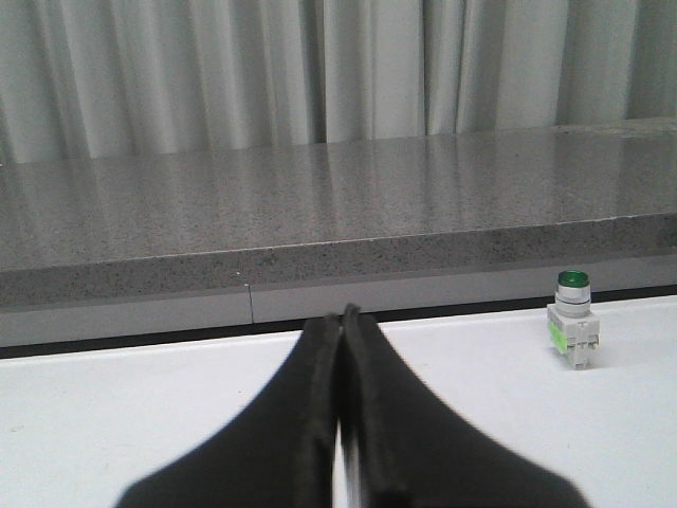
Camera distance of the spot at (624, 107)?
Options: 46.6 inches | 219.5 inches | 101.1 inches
46.6 inches

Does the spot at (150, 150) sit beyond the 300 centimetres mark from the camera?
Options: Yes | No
No

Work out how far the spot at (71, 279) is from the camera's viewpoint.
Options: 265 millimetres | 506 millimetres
506 millimetres

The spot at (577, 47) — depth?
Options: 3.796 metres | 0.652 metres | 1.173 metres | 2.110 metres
1.173 metres

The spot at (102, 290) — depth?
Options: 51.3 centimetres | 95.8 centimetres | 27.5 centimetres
51.3 centimetres

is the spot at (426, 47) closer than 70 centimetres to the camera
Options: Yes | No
No

